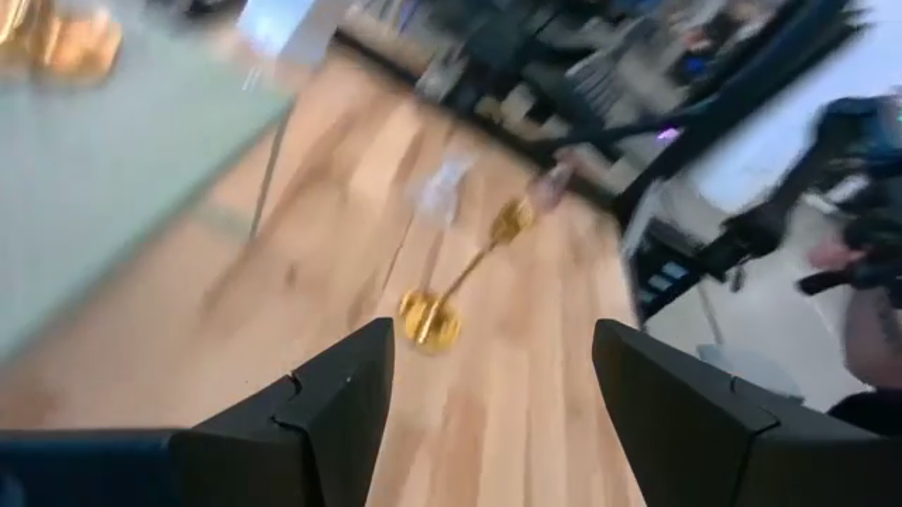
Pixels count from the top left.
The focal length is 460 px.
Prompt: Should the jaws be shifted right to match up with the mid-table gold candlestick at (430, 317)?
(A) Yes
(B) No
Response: B

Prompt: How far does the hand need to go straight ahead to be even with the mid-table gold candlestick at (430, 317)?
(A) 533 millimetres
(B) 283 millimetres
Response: B

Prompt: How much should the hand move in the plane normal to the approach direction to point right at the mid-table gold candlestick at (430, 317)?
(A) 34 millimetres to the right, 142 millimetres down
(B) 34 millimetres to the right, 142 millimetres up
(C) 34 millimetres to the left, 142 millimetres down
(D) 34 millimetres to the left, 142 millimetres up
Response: C

